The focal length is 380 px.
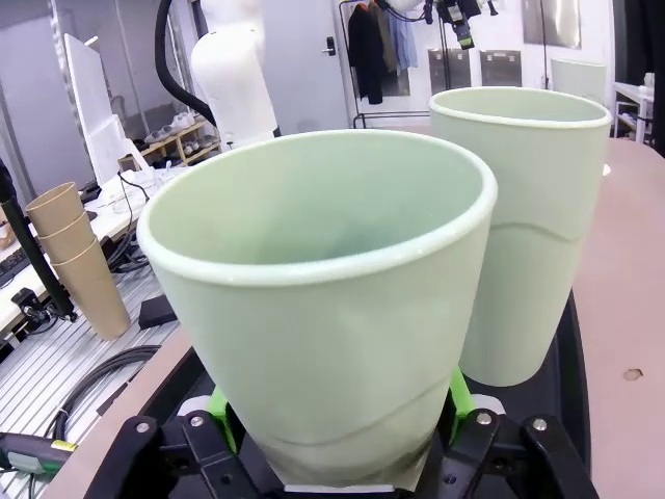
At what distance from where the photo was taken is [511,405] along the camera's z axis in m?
0.191

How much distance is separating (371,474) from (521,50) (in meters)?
4.033

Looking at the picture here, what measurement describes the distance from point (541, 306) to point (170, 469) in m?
0.169

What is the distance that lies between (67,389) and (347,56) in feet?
12.906

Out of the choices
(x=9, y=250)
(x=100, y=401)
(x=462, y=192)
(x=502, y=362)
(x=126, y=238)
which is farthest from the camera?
(x=9, y=250)

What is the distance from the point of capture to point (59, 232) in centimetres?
41.7

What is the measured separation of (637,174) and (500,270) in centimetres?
49.1

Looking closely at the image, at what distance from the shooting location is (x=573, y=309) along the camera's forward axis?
223 millimetres

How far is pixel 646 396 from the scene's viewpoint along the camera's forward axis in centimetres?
16.8

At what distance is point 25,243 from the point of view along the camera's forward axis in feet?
1.270

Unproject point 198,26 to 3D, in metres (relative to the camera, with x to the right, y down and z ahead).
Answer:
(-1.805, -3.115, 4.092)

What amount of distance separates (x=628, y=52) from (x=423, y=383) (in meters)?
4.400

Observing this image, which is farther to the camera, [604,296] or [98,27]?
[98,27]

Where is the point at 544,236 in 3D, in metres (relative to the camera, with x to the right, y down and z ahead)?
(0.086, -0.010, 0.138)

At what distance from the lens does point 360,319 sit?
61mm

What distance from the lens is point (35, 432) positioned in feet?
1.208

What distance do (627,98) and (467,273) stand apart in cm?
370.9

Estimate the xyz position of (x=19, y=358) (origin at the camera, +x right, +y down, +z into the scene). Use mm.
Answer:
(-591, 180, 510)

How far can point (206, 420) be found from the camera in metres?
0.098

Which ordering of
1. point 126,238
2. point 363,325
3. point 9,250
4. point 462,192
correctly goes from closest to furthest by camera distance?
point 363,325 → point 462,192 → point 126,238 → point 9,250

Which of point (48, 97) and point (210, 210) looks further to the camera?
point (48, 97)

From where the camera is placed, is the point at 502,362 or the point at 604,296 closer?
the point at 502,362

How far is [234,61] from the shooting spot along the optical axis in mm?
507
